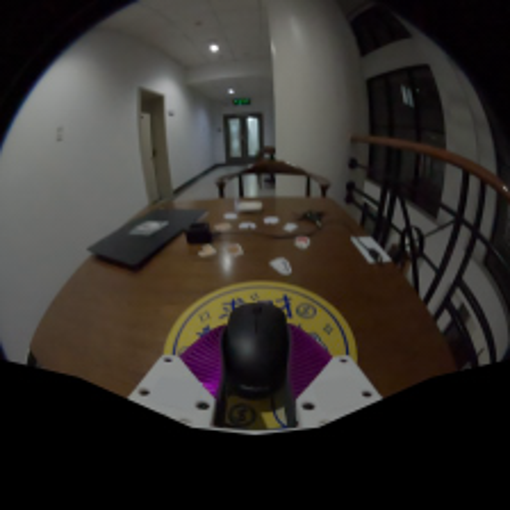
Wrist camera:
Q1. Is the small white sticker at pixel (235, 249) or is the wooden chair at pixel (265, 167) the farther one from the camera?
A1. wooden chair

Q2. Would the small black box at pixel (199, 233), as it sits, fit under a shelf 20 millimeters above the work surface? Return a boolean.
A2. False

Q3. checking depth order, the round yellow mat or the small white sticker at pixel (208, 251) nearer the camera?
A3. round yellow mat

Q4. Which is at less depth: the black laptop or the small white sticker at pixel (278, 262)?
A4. small white sticker

